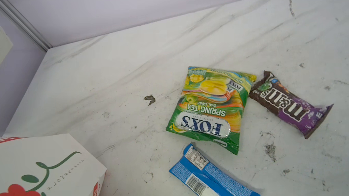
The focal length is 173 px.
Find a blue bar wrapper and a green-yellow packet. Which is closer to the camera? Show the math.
Blue bar wrapper: pixel (208, 181), depth ≈ 28.1 cm
Green-yellow packet: pixel (208, 109), depth ≈ 31.9 cm
Depths: 28.1 < 31.9
Closer: blue bar wrapper
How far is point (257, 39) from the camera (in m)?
0.38
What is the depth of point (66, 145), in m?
0.33
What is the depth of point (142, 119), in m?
0.40
